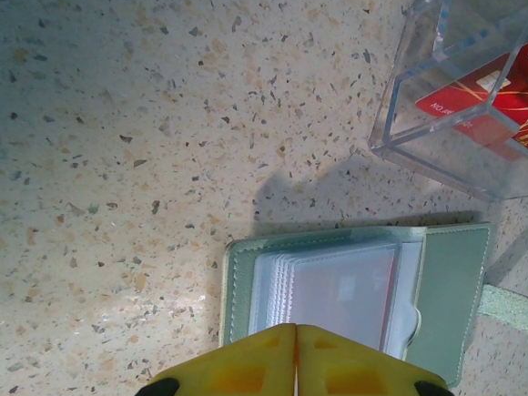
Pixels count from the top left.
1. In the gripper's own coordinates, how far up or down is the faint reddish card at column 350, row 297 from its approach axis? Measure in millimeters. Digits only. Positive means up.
-23
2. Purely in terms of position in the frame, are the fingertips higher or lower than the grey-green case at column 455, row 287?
lower
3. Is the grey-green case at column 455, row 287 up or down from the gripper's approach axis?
down
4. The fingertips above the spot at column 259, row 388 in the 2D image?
yes
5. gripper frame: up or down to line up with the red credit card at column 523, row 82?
up
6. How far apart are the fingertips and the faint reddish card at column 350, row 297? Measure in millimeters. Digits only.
56
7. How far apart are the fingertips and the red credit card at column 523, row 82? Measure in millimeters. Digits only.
126
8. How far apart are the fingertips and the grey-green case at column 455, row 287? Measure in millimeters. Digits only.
133
